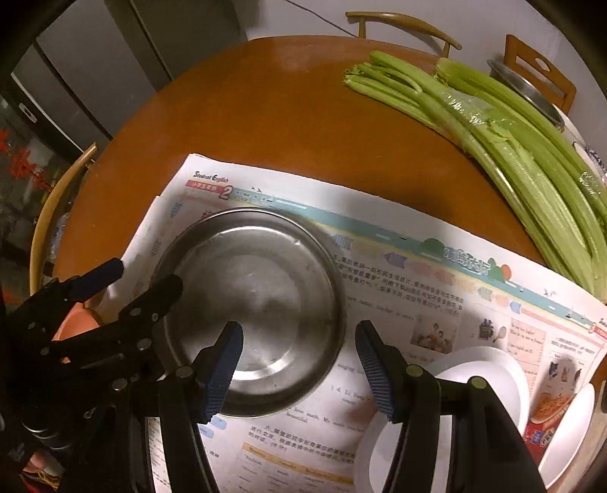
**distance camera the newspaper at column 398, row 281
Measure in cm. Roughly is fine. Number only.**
15

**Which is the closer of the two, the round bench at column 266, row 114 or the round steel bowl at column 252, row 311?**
round steel bowl

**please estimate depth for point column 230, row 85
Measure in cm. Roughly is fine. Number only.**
25

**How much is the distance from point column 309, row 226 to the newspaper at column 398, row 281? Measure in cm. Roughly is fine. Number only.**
8

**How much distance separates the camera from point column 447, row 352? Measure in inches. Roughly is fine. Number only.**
5

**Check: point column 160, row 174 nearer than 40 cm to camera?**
Yes

